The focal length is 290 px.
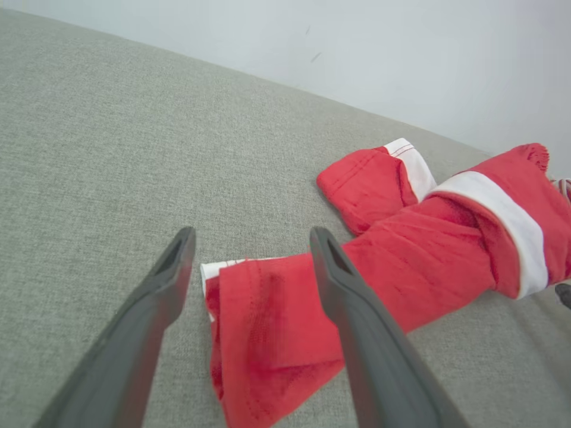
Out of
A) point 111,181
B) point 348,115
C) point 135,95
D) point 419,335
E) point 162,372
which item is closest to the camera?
point 162,372

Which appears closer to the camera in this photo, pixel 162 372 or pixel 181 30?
pixel 162 372

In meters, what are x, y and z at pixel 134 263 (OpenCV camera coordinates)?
(-0.074, 0.024, 0.134)

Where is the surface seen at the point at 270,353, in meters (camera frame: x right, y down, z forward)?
(-0.007, 0.061, 0.126)

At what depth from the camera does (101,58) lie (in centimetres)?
23.4

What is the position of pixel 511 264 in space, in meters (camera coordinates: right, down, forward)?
(0.132, 0.030, 0.183)

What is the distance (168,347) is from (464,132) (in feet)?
2.50

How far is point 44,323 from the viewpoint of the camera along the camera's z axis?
10.6 cm

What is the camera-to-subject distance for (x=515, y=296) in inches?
7.64

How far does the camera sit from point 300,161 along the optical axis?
237 millimetres

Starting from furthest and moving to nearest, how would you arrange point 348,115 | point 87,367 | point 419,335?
point 348,115 → point 419,335 → point 87,367

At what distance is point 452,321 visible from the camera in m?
0.20

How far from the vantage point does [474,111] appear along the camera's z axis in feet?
2.13

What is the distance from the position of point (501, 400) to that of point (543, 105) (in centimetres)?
73.4

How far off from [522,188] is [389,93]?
0.44 metres

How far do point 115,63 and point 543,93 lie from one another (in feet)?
2.65

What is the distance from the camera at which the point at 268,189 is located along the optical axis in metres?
0.20

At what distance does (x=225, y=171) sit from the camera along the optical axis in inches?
7.69

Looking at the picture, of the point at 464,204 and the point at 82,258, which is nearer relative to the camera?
the point at 82,258

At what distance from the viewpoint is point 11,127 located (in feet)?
0.49

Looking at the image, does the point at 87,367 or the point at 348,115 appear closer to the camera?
the point at 87,367

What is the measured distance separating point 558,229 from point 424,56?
17.88 inches

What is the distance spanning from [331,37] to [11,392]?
563 mm
